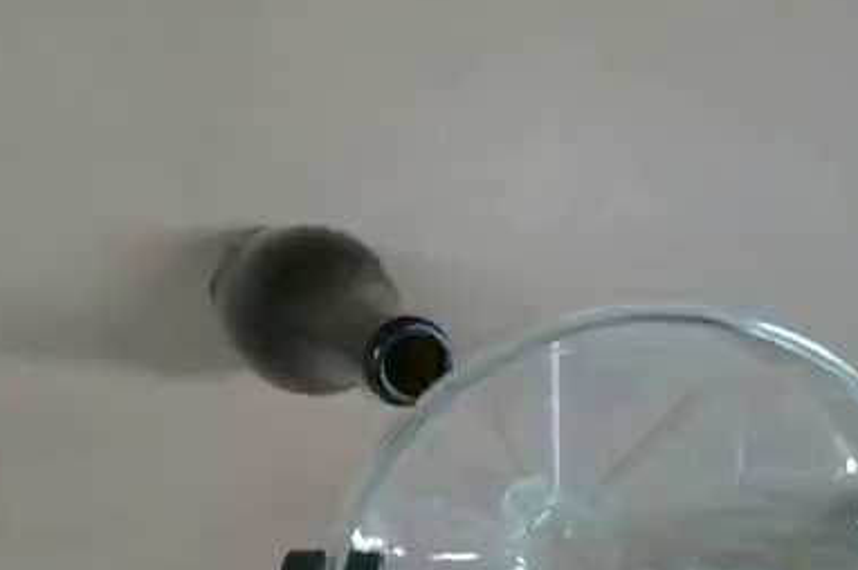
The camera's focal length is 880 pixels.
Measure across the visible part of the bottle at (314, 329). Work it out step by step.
Actual size ≈ 7.7 cm
Endpoints: (264, 375), (382, 268)
Apparent size = sqrt((382 - 264)^2 + (375 - 268)^2) = 159 px
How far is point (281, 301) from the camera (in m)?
0.402
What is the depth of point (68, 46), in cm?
51.3
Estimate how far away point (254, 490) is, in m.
0.567
